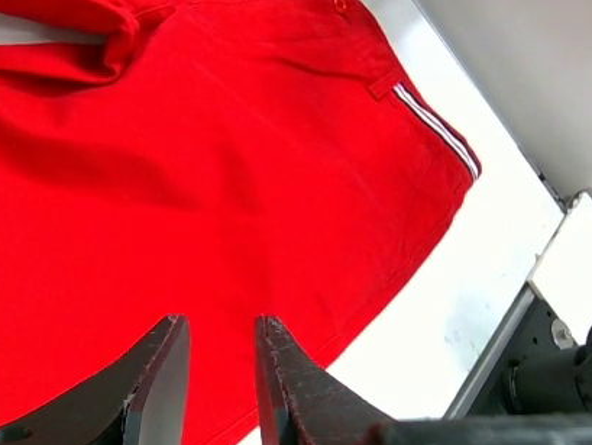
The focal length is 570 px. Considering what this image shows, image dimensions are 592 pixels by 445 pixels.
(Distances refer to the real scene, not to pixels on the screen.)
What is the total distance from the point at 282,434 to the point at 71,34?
1.052 ft

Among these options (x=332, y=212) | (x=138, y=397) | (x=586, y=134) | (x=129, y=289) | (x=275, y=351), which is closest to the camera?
(x=138, y=397)

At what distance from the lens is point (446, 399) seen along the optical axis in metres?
0.42

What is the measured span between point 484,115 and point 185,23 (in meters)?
0.36

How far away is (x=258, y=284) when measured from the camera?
0.35 metres

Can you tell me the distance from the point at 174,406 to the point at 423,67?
0.51 m

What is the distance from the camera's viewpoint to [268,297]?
1.145 ft

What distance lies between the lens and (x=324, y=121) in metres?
0.43

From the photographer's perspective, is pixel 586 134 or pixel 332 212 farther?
pixel 586 134

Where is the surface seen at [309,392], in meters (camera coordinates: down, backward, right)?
(0.027, -0.089, 0.002)

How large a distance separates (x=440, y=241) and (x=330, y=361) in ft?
0.55

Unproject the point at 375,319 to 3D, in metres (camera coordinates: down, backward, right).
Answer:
(0.069, -0.406, 0.056)

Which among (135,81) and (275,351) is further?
(135,81)

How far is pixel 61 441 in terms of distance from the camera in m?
0.07

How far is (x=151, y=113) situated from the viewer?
34.1 cm

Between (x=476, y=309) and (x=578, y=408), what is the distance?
0.10 meters

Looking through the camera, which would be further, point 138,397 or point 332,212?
point 332,212

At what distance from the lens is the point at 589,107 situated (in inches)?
24.58

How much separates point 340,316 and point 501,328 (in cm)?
18.2

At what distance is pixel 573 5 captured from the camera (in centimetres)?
59.0

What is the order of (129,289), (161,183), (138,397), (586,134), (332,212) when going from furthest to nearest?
(586,134) > (332,212) > (161,183) > (129,289) > (138,397)

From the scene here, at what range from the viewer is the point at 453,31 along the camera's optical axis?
655 millimetres

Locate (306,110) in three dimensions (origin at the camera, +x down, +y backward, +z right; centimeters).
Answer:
(-8.0, -41.8, 0.6)
